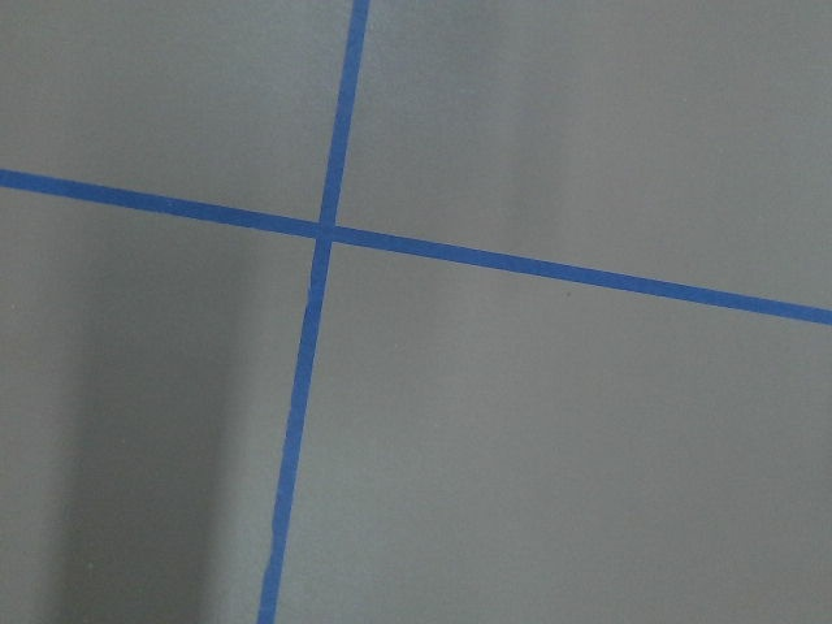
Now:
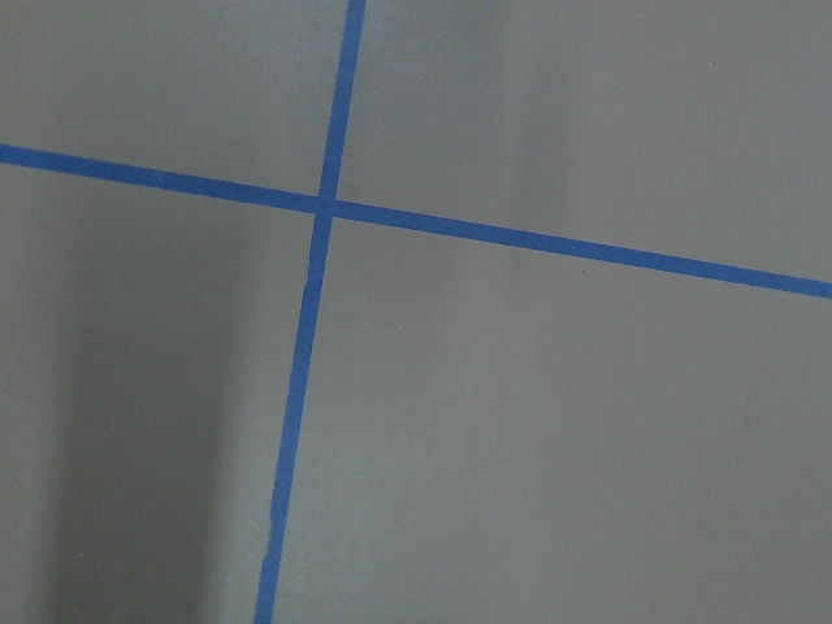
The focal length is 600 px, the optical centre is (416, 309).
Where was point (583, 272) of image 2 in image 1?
[569, 293]
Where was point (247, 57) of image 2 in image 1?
[253, 93]
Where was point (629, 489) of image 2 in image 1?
[616, 501]
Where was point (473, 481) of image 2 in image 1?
[466, 494]
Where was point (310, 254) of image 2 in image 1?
[310, 276]
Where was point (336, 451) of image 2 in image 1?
[334, 465]
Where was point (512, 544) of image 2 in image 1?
[504, 554]
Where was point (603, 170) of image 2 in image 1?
[587, 198]
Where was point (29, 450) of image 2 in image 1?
[40, 464]
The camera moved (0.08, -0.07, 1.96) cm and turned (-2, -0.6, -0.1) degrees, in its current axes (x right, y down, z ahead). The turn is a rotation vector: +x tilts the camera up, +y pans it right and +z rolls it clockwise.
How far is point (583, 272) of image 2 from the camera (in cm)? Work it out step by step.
Same point in image 1: (569, 293)
Lens distortion: small
With the camera's turn undone = (569, 293) rotated by (2, 0.6, 0.1) degrees = (576, 272)
Shift in x = 576 − 583 = -7 px, too small to triangulate
Depth ≈ 37.8 cm
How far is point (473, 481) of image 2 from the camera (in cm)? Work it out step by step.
Same point in image 1: (466, 494)
Lens distortion: small
With the camera's turn undone = (466, 494) rotated by (2, 0.6, 0.1) degrees = (471, 472)
Shift in y = 472 − 481 = -9 px, too small to triangulate
Depth ≈ 37.1 cm
